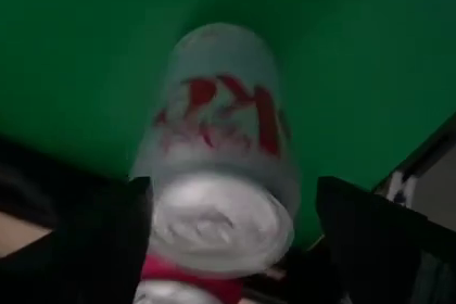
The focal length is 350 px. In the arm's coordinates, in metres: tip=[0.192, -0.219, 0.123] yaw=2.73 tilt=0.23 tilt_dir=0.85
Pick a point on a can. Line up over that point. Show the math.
Can: at (213, 154)
Going straight down, the gripper lands at: (232, 189)
Gap right in the picture ≈ -0.006 m
Gap up in the picture ≈ 0.007 m
Picture right, in the arm's axes = (cos(yaw), sin(yaw)) = (cos(2.73), sin(2.73)) = (-0.916, 0.400)
Picture up, in the arm's axes = (-sin(yaw), cos(yaw)) = (-0.400, -0.916)
Move = gap right × picture right + gap up × picture up = -0.006 × (-0.916, 0.400) + 0.007 × (-0.400, -0.916) = (0.003, -0.009) m
New position = tip + move = (0.192, -0.219) + (0.003, -0.009) = (0.195, -0.228) m
Length of the move = √(0.003² + (-0.009)²) = 0.009 m
Lined up already (within 0.02 m)? 0.009 < 0.02, so yes
